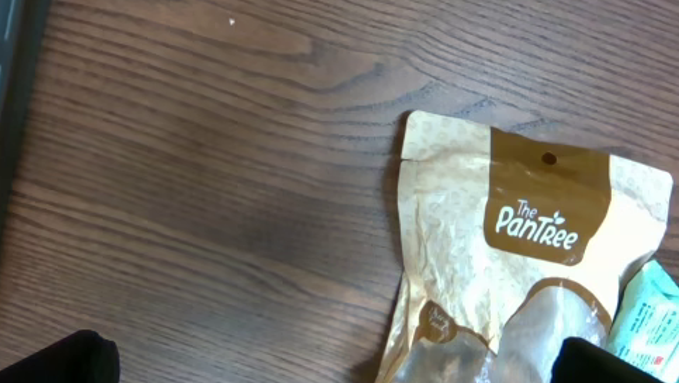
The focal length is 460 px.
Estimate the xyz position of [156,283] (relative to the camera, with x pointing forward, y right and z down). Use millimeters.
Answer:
(261, -106, 53)

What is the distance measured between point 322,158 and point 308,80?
4.2 centimetres

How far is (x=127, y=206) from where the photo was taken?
0.255m

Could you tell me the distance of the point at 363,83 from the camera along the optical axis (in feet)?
0.813

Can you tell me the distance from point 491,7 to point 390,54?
0.059 meters

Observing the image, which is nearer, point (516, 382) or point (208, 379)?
point (516, 382)

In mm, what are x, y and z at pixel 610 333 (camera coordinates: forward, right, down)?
(253, 150, 78)

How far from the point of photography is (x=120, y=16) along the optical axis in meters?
0.241

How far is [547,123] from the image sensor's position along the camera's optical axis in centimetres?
25.3

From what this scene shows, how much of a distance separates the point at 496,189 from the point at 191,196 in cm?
16.3

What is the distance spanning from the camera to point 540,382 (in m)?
0.243

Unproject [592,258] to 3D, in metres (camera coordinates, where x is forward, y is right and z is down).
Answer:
(0.247, 0.136, 0.036)

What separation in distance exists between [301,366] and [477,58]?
202 mm

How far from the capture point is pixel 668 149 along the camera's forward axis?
0.840 feet

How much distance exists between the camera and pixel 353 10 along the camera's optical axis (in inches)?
9.55

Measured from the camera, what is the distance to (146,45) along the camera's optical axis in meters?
0.243

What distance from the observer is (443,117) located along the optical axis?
0.783ft

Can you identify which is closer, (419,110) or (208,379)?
(419,110)

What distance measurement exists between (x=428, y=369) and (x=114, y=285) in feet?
0.599

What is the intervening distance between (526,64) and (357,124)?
3.80 inches

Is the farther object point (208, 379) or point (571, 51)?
point (208, 379)
